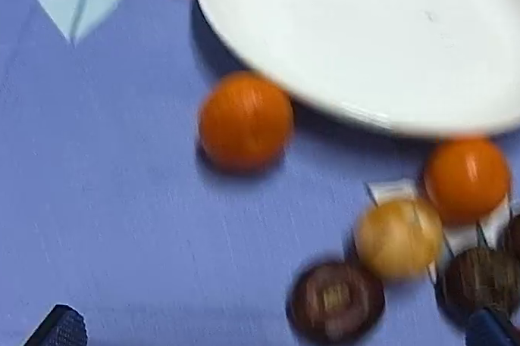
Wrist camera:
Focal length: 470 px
[request] Along the horizontal axis of the image, is the small orange at pixel column 245, row 125 left or right of the white plate at pixel column 371, row 5?
Options: left | right
[reply] left
[request] Which vertical direction in the frame gets the small orange at pixel column 245, row 125 over to the dark brown round fruit at pixel column 338, row 299?
Options: up | down
[reply] down
[request] Is the small orange at pixel column 245, row 125 too wide for the robot's fingers, which open to 0.078 metres?
Options: No | Yes
[reply] No
[request] Which way across the photo must the small orange at pixel column 245, row 125 be dragged so that it reaches the dark brown round fruit at pixel column 338, row 299? Answer right or left.
Options: right | left
[reply] right
[request] In the robot's view, is the dark brown round fruit at pixel column 338, row 299 wider than 0.1 metres?
Options: Yes | No
[reply] No
